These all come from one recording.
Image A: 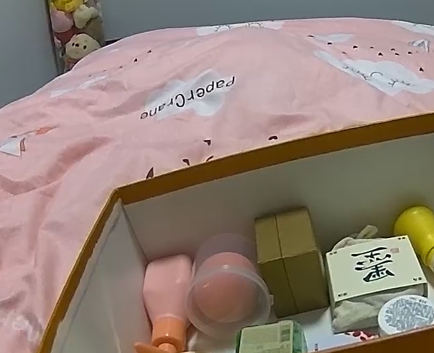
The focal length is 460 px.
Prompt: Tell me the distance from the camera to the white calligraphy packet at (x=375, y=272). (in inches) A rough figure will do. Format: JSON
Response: {"value_in": 12}

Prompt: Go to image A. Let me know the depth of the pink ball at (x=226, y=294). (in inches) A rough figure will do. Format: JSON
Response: {"value_in": 12}

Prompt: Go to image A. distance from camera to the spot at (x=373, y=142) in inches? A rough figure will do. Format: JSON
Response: {"value_in": 13}

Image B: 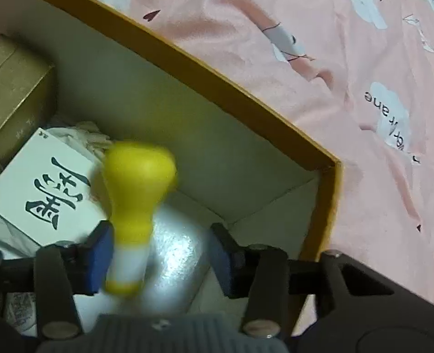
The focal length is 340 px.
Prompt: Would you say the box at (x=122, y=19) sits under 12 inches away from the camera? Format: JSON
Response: {"value": true}

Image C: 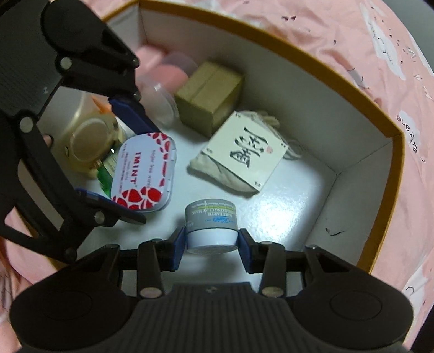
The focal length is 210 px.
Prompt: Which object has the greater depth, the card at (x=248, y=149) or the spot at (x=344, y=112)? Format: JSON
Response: {"value": "card at (x=248, y=149)"}

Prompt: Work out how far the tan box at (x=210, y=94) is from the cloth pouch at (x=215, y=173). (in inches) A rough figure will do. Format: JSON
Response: {"value_in": 3}

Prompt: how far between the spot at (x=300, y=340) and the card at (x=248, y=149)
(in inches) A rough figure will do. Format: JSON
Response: {"value_in": 7}

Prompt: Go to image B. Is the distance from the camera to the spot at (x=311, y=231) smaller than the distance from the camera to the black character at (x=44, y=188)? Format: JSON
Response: {"value": true}

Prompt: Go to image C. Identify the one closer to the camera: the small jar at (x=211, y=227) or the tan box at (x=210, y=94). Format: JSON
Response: {"value": "small jar"}

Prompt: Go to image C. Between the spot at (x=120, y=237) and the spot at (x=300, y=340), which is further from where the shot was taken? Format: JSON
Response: {"value": "spot at (x=120, y=237)"}

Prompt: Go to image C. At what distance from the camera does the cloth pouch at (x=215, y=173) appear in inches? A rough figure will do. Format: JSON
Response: {"value_in": 8}

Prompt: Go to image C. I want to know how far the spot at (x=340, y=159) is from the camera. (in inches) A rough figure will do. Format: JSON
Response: {"value_in": 8}

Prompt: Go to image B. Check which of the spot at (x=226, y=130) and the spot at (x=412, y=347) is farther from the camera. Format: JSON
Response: {"value": "spot at (x=226, y=130)"}

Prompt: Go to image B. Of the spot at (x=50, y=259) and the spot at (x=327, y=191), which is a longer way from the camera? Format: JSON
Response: {"value": "spot at (x=327, y=191)"}

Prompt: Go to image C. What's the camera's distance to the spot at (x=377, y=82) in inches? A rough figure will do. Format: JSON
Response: {"value_in": 12}

